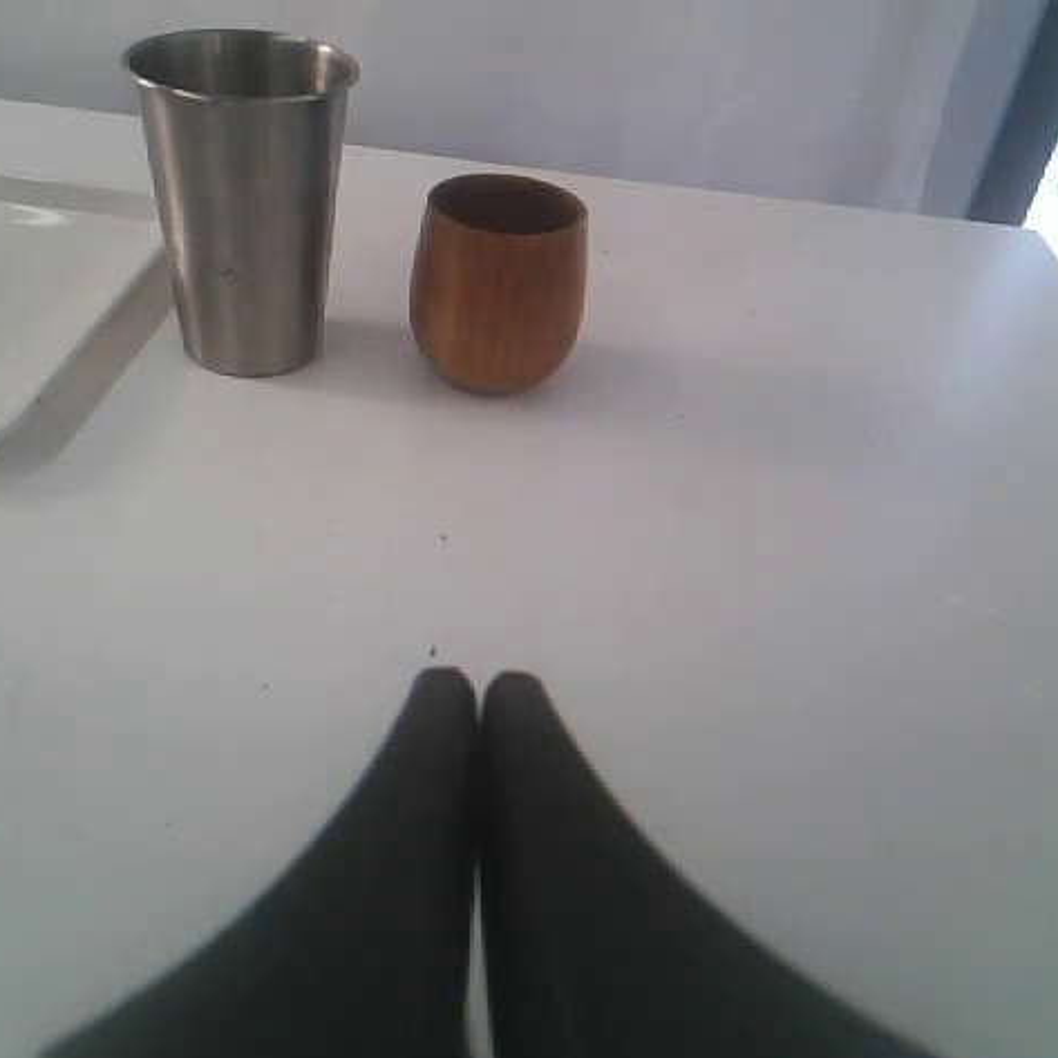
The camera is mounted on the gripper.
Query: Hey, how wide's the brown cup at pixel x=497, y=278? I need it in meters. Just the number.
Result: 0.075
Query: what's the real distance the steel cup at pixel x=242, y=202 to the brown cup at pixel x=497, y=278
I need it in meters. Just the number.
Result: 0.104
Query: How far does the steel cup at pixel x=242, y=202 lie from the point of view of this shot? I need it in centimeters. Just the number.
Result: 42.5
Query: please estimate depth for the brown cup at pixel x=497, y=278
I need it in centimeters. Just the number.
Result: 44.6
